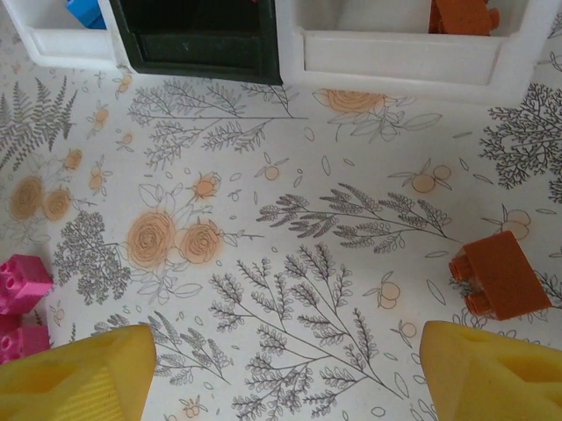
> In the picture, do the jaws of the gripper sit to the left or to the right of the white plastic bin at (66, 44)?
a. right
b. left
a.
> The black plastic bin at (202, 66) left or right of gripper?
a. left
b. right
a.
